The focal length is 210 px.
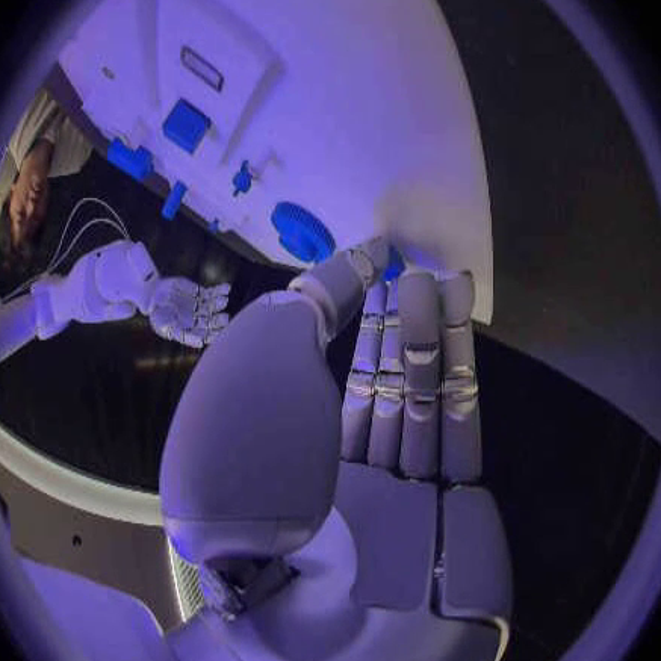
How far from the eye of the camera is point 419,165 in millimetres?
69

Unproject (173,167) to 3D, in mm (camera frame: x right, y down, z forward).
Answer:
(-179, -153, 164)

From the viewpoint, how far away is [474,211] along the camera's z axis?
7.0 cm

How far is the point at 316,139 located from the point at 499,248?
97 millimetres

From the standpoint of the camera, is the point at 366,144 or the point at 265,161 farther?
the point at 265,161

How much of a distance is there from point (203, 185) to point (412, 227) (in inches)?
8.43

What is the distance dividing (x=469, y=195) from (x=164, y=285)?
390mm

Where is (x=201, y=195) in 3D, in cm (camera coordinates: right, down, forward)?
(-15.8, -13.6, 20.3)

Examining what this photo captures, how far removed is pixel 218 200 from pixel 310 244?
137 millimetres

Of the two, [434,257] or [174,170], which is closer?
[434,257]

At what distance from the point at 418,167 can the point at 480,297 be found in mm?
85

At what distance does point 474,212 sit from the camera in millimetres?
71

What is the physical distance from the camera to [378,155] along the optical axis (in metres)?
0.075

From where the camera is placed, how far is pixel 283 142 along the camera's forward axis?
9.1 centimetres

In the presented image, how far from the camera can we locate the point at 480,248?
8.5cm

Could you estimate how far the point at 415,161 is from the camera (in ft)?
0.224

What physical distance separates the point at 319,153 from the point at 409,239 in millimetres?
65

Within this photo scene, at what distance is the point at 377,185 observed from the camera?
0.299ft

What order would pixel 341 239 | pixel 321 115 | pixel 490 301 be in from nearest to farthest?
pixel 321 115 < pixel 490 301 < pixel 341 239

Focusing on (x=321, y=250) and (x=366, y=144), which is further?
(x=321, y=250)

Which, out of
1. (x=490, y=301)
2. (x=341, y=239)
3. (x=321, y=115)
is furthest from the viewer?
(x=341, y=239)

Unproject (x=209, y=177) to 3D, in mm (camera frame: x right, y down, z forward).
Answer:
(-118, -123, 159)

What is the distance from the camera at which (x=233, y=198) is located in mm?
188
